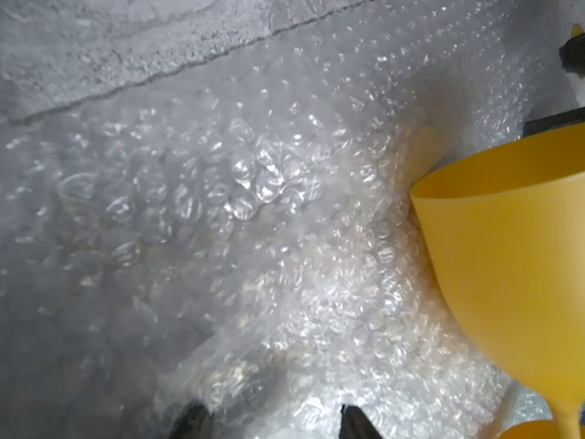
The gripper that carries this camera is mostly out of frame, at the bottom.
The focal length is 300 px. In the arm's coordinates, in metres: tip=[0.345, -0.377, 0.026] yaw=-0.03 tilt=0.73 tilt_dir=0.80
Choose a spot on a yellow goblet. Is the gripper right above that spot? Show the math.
Yellow goblet: pixel (556, 220)
Going straight down, the gripper lands at: (257, 411)
Gap right in the image ≈ 0.076 m
Gap up in the image ≈ 0.060 m
Image right, in the arm's axes = (cos(yaw), sin(yaw)) = (cos(-0.03), sin(-0.03)) = (1.000, -0.030)
Image up, in the arm's axes = (-sin(yaw), cos(yaw)) = (0.030, 1.000)
Move = gap right × image right + gap up × image up = 0.076 × (1.000, -0.030) + 0.060 × (0.030, 1.000) = (0.078, 0.058) m
Goal = tip + move = (0.345, -0.377) + (0.078, 0.058) = (0.423, -0.319) m
Length of the move = √(0.078² + 0.058²) = 0.097 m
Lined up (within 0.02 m)? 0.097 ≥ 0.02, so no
